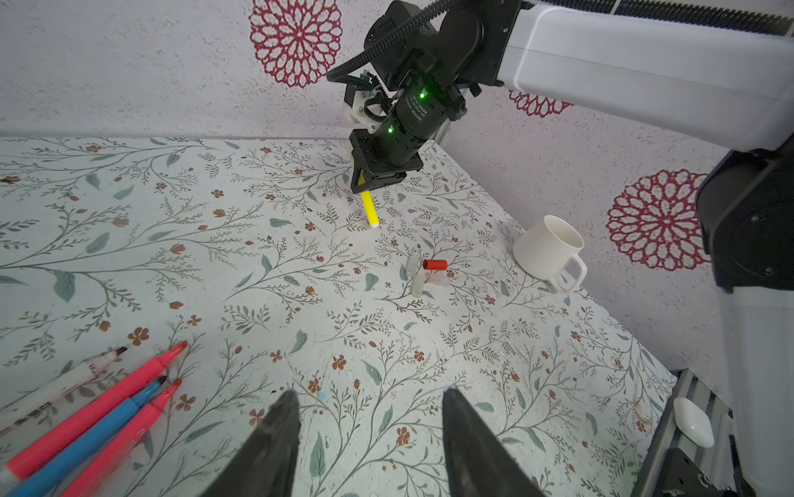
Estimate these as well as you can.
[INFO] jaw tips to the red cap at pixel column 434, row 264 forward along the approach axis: 33 centimetres
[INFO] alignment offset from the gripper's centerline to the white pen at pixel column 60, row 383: 25 centimetres to the left, then 10 centimetres down
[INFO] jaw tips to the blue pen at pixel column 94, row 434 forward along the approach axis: 7 centimetres
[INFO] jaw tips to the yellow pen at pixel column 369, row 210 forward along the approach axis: 38 centimetres
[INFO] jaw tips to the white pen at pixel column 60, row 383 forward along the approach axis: 9 centimetres
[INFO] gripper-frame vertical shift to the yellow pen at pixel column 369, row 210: 7 centimetres down
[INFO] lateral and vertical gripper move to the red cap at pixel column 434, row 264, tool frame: 10 centimetres to the right, then 14 centimetres down
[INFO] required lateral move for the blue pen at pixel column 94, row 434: left
